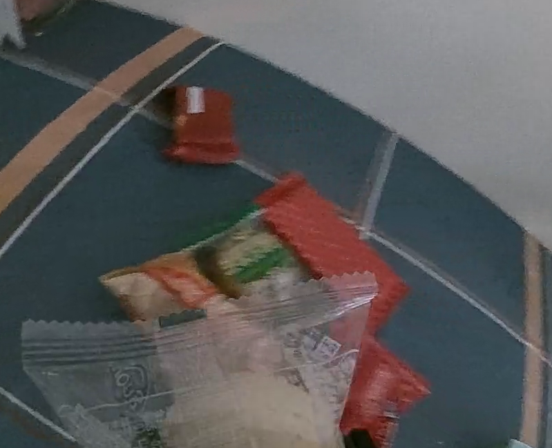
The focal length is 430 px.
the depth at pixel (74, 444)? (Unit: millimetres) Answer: I'd say 168 mm.
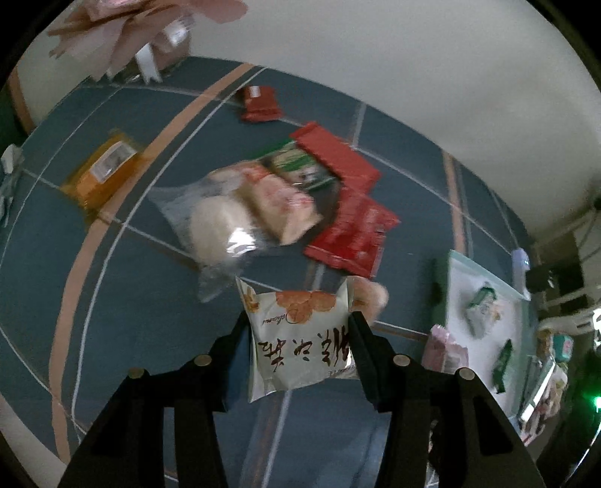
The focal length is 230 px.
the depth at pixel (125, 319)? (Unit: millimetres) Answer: I'd say 154 mm.
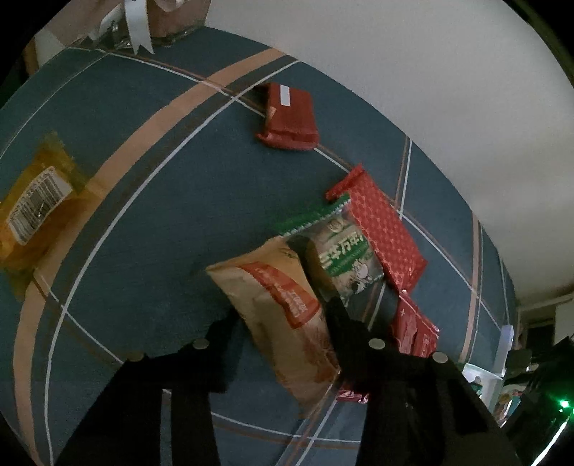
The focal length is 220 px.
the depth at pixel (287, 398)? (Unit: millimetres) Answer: I'd say 123 mm.
